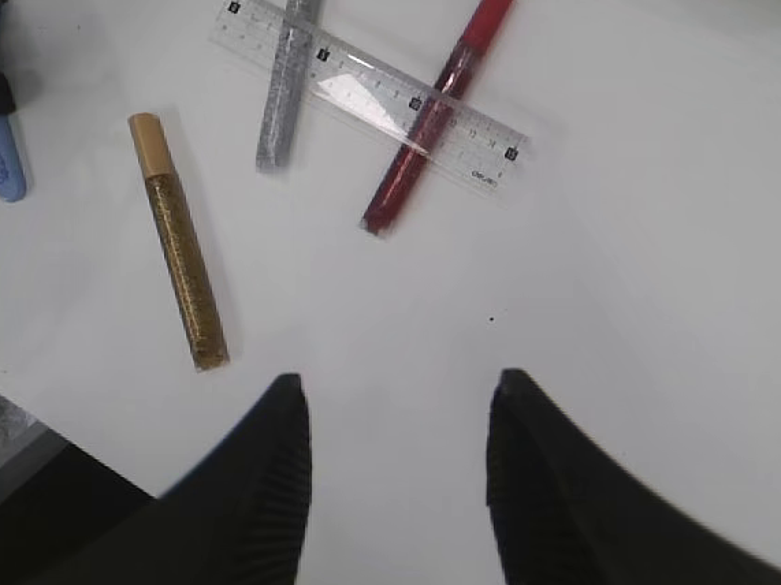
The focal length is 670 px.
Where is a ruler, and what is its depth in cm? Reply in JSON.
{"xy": [482, 152], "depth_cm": 30.4}
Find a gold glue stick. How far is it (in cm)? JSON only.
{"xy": [168, 204], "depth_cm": 32.8}
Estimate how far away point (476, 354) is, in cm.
31.5
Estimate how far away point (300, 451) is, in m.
0.108
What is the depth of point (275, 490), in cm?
9.2
